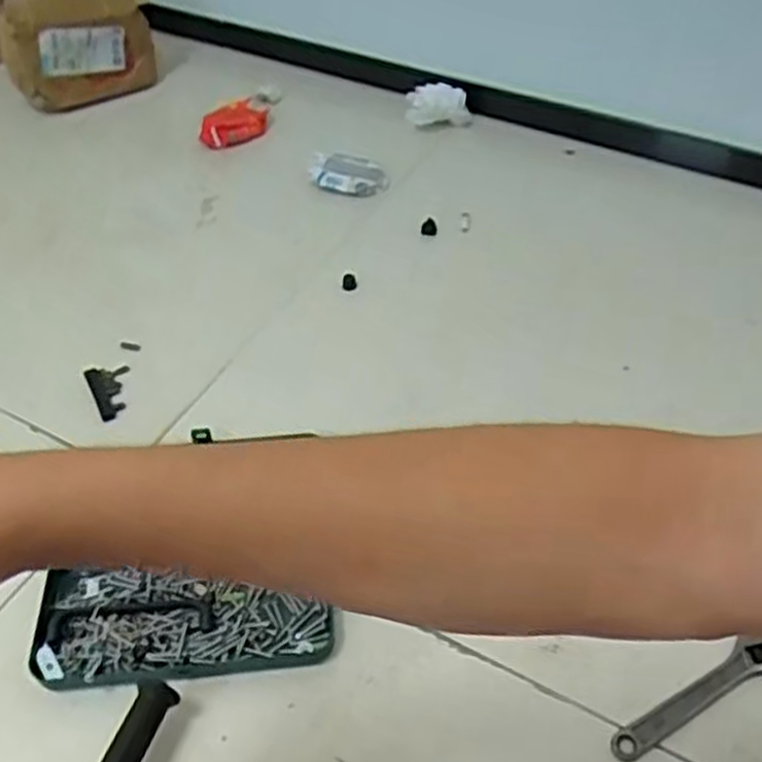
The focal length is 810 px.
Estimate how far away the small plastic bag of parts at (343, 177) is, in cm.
111.6
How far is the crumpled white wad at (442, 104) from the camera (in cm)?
119.1
